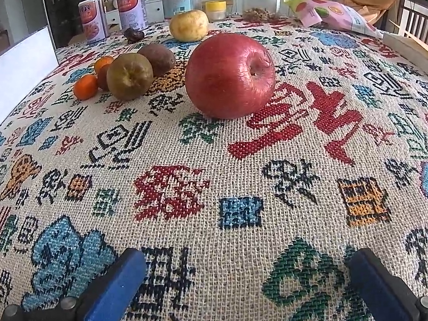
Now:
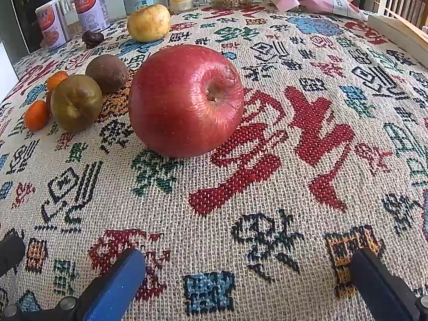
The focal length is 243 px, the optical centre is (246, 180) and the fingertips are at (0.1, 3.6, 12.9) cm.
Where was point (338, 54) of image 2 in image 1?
[353, 62]
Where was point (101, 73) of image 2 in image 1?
[153, 56]
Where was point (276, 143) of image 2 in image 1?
[298, 117]
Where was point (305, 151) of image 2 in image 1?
[322, 124]
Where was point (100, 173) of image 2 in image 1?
[149, 128]
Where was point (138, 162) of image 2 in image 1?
[185, 122]
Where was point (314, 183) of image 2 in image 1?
[328, 145]
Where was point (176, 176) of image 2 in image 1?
[217, 132]
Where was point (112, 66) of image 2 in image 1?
[163, 52]
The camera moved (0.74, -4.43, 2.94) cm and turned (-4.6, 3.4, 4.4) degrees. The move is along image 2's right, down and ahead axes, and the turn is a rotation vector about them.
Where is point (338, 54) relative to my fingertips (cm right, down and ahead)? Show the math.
In image 1: (353, 62)
Lens distortion: too large to triangulate
Depth by eye ≈ 24.9 cm
Right of the camera ≈ 11.1 cm
Down from the camera ≈ -15.3 cm
Offset = (right, down, depth) − fingertips = (11.1, -15.3, 24.9) − (0.1, 3.6, 12.9) = (11.0, -18.9, 12.0) cm
Between the fingers? no
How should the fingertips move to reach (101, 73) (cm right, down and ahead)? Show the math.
In image 1: (153, 56)
Lens distortion: large, but it has little effect on this depth
Corrected for the turn = (153, 56) rotated by (4.6, -3.4, -4.4) degrees = (121, 35)
Shift in y = 35 − 73 = -38 px
Pixels from centre = 35 − 180 = -145 px
Depth = (focal length × move down − pixels from centre × move ahead) ÷ shift = (243 × (-4.43) − (-145) × 2.94) ÷ (-38) = (-1076.49 − (-426.3)) ÷ (-38) = -650.19 ÷ (-38) = 17.1 cm
Right of the camera ≈ -12.8 cm
Down from the camera ≈ -9.5 cm
Offset = (right, down, depth) − fingertips = (-12.8, -9.5, 17.1) − (0.1, 3.6, 12.9) = (-12.9, -13.1, 4.2) cm
Between the fingers? no
